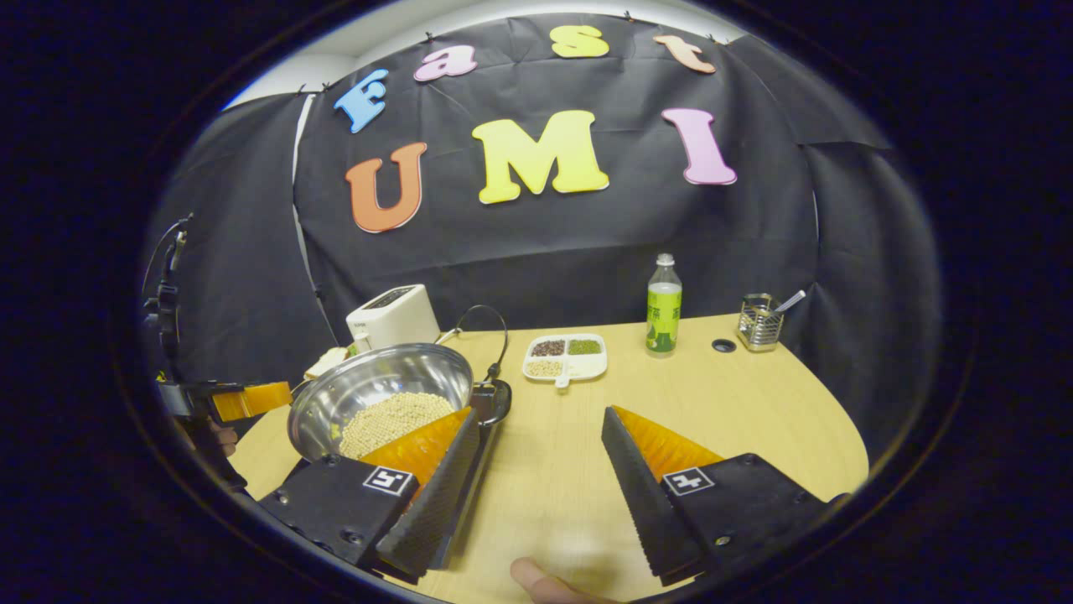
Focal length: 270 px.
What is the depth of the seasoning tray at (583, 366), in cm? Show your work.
Actual size ≈ 16.0 cm
Edges: (523, 363), (606, 358)
Size in pixels = sqrt((606 - 523)^2 + (363 - 358)^2) = 83 px
Depth = focal length * actual size / size in pixels = 270 * 16.0 / 83 = 52.0 cm
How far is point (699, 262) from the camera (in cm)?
66.5
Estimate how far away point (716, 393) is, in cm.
34.9
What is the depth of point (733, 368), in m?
0.390
